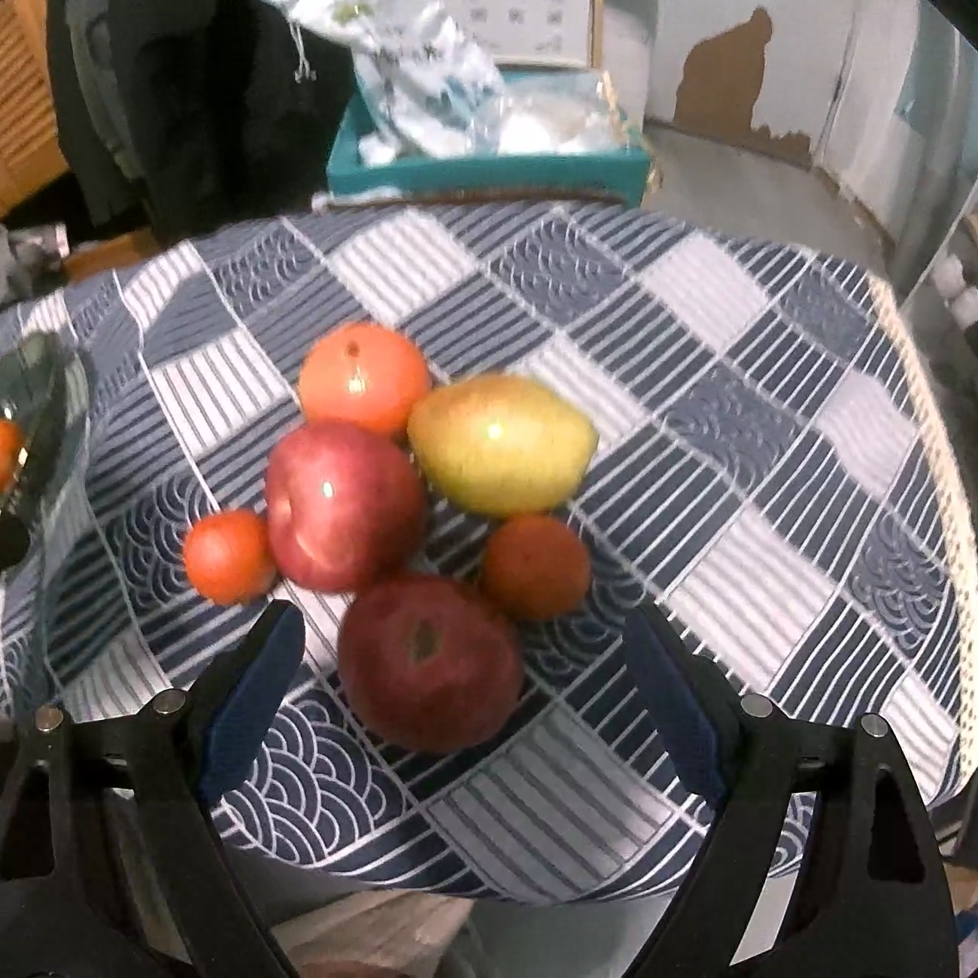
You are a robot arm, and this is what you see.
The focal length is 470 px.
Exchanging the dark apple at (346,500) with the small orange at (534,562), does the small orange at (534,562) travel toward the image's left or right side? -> left
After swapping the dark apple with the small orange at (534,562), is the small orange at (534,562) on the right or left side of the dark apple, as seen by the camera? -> left
